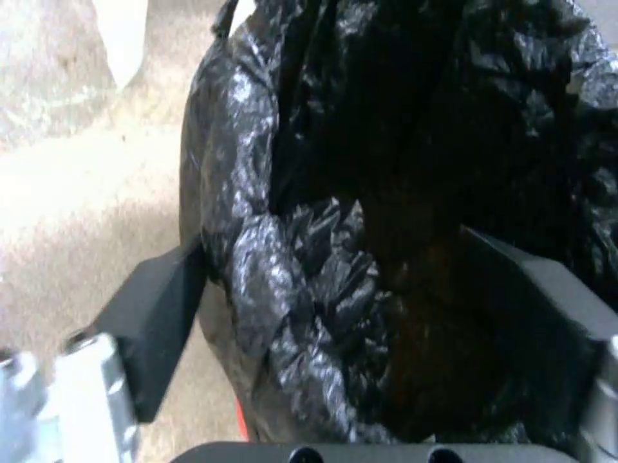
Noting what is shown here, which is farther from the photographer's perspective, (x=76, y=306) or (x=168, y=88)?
(x=168, y=88)

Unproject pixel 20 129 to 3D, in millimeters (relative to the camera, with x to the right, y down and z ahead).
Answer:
(-320, -87, 345)

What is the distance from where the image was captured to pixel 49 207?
32.9 cm

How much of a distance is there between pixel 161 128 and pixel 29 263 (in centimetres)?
16.9

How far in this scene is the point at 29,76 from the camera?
0.371 meters

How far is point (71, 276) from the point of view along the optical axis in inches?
12.70

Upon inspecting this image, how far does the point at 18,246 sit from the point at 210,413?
0.238m

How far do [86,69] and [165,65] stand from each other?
88mm

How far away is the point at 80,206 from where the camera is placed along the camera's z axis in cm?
33.5

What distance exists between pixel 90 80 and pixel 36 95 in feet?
0.209

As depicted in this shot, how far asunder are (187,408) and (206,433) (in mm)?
27

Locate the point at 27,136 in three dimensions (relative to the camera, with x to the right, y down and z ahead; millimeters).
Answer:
(-309, -81, 341)

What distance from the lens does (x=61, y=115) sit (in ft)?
1.132

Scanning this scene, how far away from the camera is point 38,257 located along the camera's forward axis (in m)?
0.322

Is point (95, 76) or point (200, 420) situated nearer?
point (200, 420)

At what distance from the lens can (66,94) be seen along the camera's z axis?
35.2 cm

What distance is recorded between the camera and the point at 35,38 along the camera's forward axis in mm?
393

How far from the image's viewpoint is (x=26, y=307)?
12.51 inches

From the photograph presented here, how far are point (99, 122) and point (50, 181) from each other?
0.223 feet

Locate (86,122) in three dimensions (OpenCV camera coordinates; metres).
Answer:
(-0.250, -0.094, 0.349)

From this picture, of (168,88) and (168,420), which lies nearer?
(168,420)
